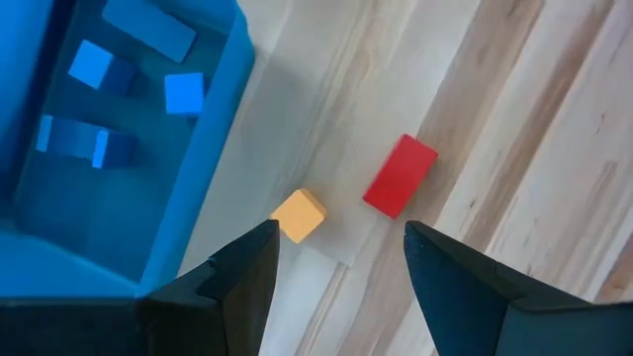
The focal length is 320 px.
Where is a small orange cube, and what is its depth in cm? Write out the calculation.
Pixel: (300, 214)
Edge pixels: (285, 201), (313, 229)
Apparent size = sqrt((313 - 285)**2 + (229 - 201)**2) = 40 px
Physical size ~ 2.9 cm
Depth = focal length * physical size / apparent size = 320 * 2.9 / 40 = 23.2 cm
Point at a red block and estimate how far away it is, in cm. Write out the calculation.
Pixel: (406, 168)
Edge pixels: (379, 210), (421, 143)
Apparent size = sqrt((421 - 379)**2 + (210 - 143)**2) = 79 px
Physical size ~ 5.9 cm
Depth = focal length * physical size / apparent size = 320 * 5.9 / 79 = 23.9 cm
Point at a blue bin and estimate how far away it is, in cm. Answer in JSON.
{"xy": [97, 223], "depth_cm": 28.4}
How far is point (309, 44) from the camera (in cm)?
25.8
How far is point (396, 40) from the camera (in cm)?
25.0
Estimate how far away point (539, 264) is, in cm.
24.5
